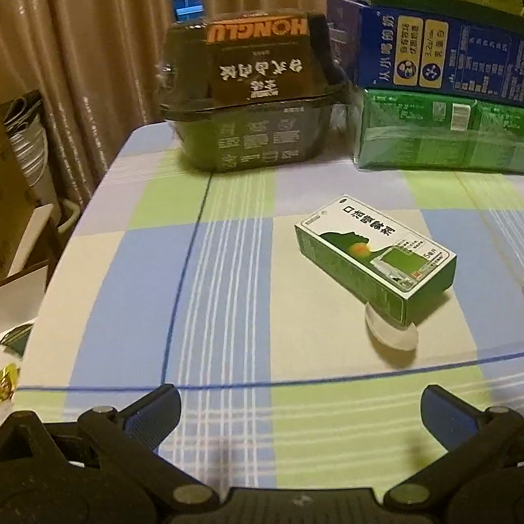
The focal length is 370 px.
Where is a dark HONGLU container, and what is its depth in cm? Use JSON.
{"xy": [252, 88], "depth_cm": 31.4}
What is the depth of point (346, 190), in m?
0.370
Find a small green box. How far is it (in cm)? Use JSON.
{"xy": [398, 272], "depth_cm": 23.6}
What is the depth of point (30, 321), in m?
0.573
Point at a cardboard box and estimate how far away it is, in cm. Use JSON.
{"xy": [384, 47], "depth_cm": 29.8}
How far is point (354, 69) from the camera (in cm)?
32.4
